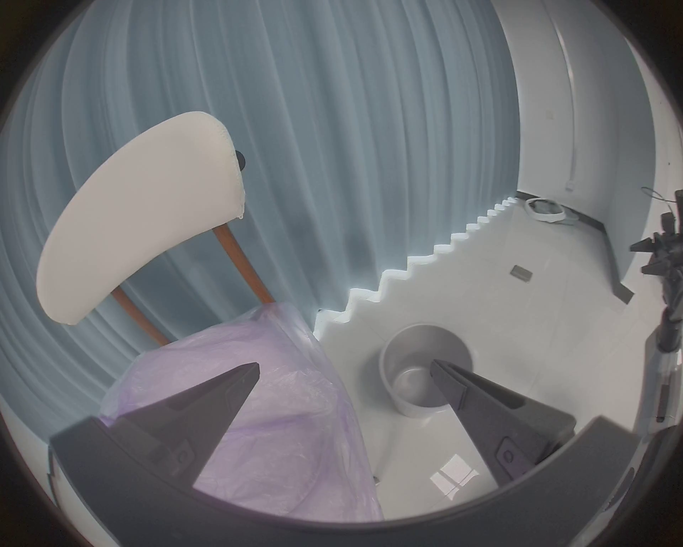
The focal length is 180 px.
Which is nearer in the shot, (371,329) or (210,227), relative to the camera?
(210,227)

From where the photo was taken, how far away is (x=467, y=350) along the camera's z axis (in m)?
0.363

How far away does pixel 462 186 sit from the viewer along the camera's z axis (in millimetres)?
907

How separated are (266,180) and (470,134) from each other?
1.106 meters

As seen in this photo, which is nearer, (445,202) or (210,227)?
(210,227)

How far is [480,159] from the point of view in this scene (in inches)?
34.48

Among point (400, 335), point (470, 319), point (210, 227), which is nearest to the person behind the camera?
point (210, 227)

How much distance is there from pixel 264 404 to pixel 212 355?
92 mm

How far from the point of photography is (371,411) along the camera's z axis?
501mm

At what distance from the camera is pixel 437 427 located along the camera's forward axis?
1.338 feet

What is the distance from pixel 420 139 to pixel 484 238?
840 mm

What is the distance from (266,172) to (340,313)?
26.14 inches

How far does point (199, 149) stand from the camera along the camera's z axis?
0.142m

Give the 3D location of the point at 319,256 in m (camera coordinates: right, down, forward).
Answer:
(-0.078, -0.065, 0.652)

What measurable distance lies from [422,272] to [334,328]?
1.829 ft

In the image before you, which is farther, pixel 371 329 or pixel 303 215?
pixel 371 329

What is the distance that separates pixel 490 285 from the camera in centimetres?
76.3

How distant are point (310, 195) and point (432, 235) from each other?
0.753 m

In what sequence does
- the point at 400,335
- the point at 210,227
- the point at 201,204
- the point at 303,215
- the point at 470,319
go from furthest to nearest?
the point at 470,319, the point at 303,215, the point at 400,335, the point at 210,227, the point at 201,204

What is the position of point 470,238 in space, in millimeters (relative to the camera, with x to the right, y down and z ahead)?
(894, -251, 1095)

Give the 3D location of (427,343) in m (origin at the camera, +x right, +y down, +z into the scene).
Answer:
(0.253, 0.203, 0.490)

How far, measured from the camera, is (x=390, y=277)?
993 millimetres

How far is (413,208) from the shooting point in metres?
0.819
